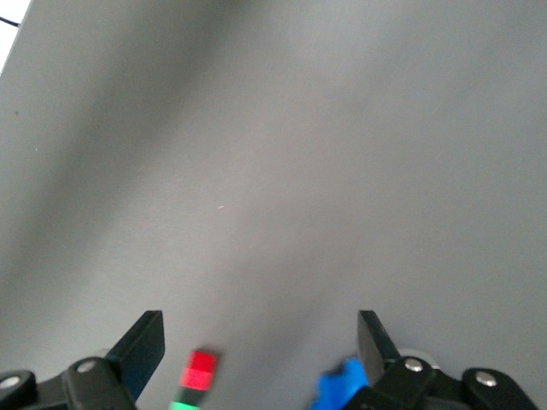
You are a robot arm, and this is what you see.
| camera depth of the point at <37, 390> | 10.1 centimetres |
| depth at the point at <240, 279> | 47.0 centimetres |
| camera depth of the point at <479, 68> | 39.7 centimetres |
